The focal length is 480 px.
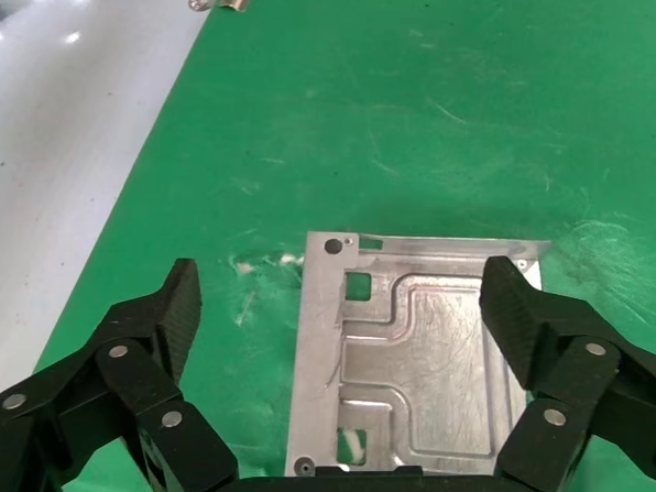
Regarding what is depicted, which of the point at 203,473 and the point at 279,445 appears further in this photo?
the point at 279,445

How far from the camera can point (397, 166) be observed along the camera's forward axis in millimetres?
267

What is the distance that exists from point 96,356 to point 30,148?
36.5cm

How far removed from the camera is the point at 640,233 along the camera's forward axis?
24.5cm

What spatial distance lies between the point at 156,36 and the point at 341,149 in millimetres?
284

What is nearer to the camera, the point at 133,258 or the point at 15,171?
the point at 133,258

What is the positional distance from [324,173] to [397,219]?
0.161ft

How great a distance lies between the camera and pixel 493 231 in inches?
9.72

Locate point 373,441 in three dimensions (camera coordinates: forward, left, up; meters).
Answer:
(0.201, -0.019, -0.082)

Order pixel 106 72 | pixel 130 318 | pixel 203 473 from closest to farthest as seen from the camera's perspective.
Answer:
pixel 203 473 → pixel 130 318 → pixel 106 72

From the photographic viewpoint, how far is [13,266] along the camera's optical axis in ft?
1.121

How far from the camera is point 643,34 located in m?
0.309

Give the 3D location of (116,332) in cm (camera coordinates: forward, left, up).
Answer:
(11.5, 5.2, -2.1)

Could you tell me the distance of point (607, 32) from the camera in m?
0.310

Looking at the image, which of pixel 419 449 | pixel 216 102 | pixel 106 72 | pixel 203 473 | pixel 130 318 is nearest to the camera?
pixel 203 473

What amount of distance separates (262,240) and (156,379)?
15.3 centimetres

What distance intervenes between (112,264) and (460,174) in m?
0.191

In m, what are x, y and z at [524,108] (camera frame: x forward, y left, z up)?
(0.283, -0.114, 0.080)

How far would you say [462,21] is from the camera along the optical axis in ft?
1.043

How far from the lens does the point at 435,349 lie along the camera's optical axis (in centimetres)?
21.7

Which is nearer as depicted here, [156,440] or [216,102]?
[156,440]

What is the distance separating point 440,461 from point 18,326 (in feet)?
0.953

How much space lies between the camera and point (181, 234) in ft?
0.822
